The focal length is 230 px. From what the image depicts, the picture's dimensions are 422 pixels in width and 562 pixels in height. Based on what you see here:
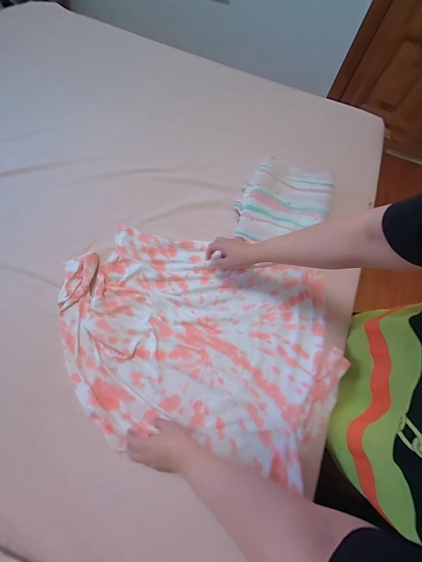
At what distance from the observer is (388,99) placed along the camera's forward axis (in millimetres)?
1310

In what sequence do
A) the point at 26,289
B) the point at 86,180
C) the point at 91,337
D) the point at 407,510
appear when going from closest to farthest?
the point at 407,510 → the point at 91,337 → the point at 26,289 → the point at 86,180

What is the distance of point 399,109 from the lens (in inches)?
52.56

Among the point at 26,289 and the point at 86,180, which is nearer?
the point at 26,289

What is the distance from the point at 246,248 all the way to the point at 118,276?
374 mm

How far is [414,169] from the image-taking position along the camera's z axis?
1522 millimetres

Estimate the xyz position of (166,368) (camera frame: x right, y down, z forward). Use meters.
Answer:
(-0.113, 0.225, 0.599)

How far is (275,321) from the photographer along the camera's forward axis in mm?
647

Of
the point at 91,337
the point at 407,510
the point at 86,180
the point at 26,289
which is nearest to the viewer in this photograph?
the point at 407,510

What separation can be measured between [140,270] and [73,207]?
0.295 meters

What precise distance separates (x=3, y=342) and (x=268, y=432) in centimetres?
74.7

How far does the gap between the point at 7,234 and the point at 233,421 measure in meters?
0.803

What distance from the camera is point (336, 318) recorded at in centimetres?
65.2

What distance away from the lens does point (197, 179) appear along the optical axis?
0.782m

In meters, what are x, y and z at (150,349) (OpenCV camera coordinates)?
(-0.159, 0.179, 0.613)

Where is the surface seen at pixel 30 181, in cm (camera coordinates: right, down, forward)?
(-55.4, -30.7, 71.9)

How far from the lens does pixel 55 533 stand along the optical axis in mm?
493

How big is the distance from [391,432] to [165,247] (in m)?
0.682

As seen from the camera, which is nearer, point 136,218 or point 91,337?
point 91,337

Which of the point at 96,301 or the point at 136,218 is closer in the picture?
the point at 96,301

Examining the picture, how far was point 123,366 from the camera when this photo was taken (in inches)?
23.35

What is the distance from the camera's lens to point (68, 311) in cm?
61.9

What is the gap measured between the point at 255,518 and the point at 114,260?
0.614m
